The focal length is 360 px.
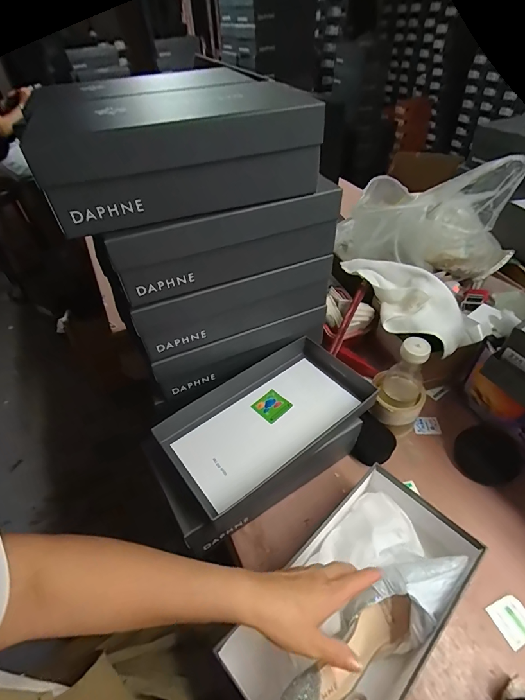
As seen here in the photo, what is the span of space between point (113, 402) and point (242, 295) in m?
1.191

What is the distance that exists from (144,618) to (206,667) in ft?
0.617

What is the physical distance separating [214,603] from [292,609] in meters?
0.075

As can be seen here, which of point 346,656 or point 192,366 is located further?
point 192,366

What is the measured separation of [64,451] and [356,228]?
131.5 cm

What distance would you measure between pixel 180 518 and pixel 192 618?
0.458ft

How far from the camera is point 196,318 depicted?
0.507 metres

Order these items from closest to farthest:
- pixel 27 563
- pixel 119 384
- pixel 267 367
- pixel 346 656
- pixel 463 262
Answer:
pixel 27 563, pixel 346 656, pixel 267 367, pixel 463 262, pixel 119 384

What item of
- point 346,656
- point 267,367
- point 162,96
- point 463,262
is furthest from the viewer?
point 463,262

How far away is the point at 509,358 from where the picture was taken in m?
0.494

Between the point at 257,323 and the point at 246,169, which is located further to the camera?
the point at 257,323

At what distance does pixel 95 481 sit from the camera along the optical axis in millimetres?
1433

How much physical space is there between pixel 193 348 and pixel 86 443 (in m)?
1.103

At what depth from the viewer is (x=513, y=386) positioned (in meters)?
0.559

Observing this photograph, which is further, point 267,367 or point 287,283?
point 267,367

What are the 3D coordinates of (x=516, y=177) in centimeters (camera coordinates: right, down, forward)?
(47.9, -32.4, 67.4)

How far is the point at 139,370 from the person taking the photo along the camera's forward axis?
143.3 cm

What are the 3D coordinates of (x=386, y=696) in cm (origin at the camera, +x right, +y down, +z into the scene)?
(13.5, 37.7, 39.1)

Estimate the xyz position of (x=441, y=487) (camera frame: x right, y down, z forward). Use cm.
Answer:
(28.6, 21.9, 57.2)

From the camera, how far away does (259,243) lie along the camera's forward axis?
46.7cm

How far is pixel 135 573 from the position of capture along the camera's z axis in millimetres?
322

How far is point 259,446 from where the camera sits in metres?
0.522

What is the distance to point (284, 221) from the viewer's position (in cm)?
45.8
